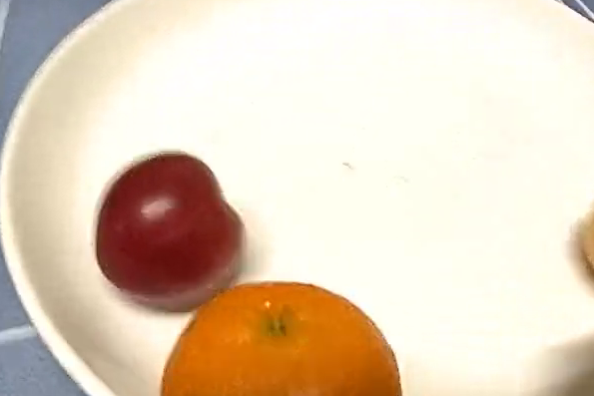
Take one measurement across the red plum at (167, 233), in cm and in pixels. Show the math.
Physical size ≈ 3.9 cm
Endpoints: (101, 272), (225, 200)
Size in the image = √((225 − 101)² + (272 − 200)²) = 143 px
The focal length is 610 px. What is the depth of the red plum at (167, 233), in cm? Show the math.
Depth = focal length × physical size ÷ size in the image = 610 × 3.9 ÷ 143 = 16.6 cm
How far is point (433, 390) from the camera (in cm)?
16.7
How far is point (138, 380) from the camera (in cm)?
14.8
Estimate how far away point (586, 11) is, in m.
0.279
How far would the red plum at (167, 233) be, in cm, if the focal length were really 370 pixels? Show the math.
Depth = focal length × physical size ÷ size in the image = 370 × 3.9 ÷ 143 = 10.1 cm
